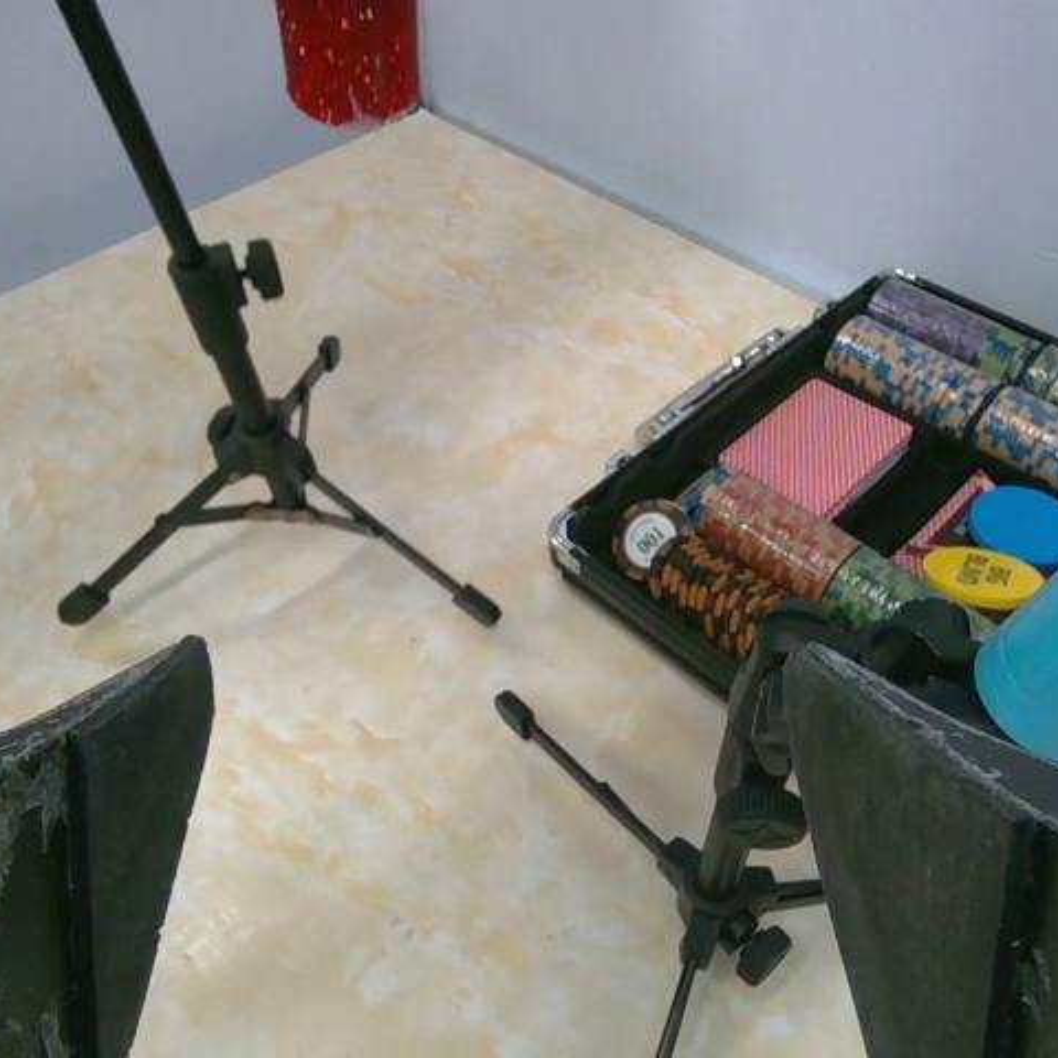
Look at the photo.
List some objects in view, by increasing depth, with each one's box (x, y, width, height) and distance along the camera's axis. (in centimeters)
1. red cylinder: [278, 0, 141, 126], 27.2 cm
2. black tripod stand: [496, 602, 478, 456], 31.8 cm
3. black tripod stand: [57, 0, 443, 626], 40.8 cm
4. poker chip stack: [648, 531, 141, 128], 41.2 cm
5. yellow round button: [921, 547, 124, 66], 41.7 cm
6. poker chip stack: [697, 472, 165, 128], 42.1 cm
7. poker chip stack: [824, 315, 174, 124], 49.4 cm
8. red playing card deck: [721, 379, 192, 139], 49.5 cm
9. poker chip stack: [866, 278, 177, 103], 51.3 cm

